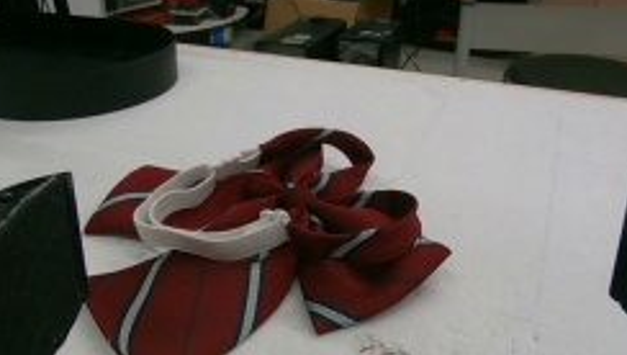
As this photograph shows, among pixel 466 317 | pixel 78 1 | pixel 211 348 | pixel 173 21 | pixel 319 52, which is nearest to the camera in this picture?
pixel 211 348

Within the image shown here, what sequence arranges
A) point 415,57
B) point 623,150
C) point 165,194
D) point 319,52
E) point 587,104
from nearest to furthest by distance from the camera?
point 165,194, point 623,150, point 587,104, point 319,52, point 415,57

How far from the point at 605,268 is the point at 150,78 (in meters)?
0.296

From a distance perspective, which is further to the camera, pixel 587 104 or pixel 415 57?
pixel 415 57

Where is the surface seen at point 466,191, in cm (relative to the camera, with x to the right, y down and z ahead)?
(7.3, 0.7, 27.2)

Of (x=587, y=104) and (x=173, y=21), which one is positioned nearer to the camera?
(x=587, y=104)

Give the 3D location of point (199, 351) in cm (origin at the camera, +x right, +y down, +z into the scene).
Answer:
(-3.6, 5.4, 17.3)

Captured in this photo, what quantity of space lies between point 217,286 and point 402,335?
0.064 meters

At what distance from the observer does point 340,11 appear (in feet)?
8.650

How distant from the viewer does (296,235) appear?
0.202 m

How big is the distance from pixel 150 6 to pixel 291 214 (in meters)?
3.143

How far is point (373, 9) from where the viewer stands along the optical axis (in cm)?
274.7

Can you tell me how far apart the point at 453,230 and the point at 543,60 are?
1.123m

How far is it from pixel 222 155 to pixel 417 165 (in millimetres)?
106

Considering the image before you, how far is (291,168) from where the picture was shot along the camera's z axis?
260 millimetres

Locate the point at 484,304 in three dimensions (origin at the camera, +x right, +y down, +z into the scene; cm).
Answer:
(6.0, 4.5, 20.0)

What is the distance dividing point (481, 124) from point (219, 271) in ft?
0.688

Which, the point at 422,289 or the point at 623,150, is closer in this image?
the point at 422,289

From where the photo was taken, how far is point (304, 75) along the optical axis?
431 mm

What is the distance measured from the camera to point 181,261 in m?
0.207

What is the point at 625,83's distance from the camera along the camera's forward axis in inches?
42.94

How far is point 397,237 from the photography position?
0.186m

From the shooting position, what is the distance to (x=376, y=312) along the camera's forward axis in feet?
0.627
